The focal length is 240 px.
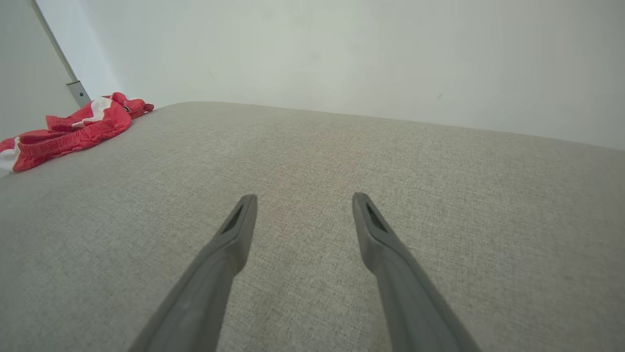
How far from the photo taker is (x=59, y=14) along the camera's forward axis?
0.725 meters

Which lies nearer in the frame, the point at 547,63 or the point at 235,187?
the point at 235,187

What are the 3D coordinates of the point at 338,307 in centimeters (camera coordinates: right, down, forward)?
(1.3, 5.8, 12.1)

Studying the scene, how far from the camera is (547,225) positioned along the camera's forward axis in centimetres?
14.5

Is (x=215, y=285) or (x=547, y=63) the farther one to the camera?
(x=547, y=63)

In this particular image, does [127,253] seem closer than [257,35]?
Yes

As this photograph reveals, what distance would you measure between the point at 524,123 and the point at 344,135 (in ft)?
1.129

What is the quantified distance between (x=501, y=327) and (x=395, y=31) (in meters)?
0.464

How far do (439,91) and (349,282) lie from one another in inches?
17.02

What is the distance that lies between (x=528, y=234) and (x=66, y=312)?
11.46 inches

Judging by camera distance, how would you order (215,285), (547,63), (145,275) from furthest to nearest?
(547,63)
(145,275)
(215,285)

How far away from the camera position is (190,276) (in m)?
0.071

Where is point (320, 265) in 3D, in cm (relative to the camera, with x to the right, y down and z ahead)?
(0.4, 4.2, 14.1)

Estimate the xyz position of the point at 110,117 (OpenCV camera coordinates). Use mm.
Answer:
(-352, -133, 402)

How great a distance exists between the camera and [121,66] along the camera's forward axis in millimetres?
832

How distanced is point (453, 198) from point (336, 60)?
1.380ft

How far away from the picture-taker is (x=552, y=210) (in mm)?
153

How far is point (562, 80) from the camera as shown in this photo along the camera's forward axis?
33.9 centimetres

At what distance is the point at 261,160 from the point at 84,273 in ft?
0.531

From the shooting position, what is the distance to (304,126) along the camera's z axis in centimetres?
30.4

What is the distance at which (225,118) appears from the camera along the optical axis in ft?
1.195

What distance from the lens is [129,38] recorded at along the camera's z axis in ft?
2.414

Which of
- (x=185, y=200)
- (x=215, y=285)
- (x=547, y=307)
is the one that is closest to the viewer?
(x=215, y=285)
